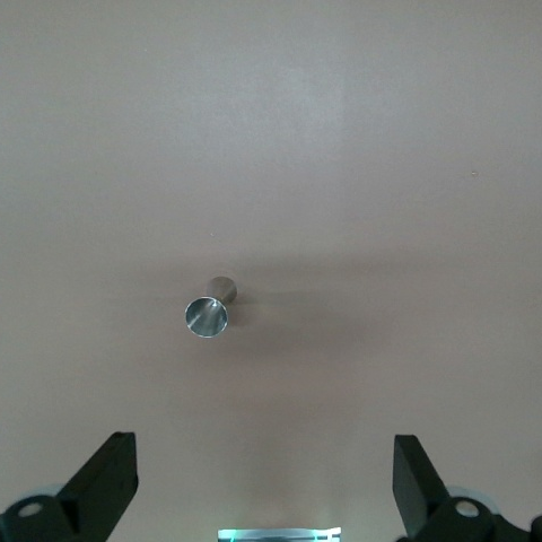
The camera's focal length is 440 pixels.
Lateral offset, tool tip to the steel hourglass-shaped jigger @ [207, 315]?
left 9.6 centimetres
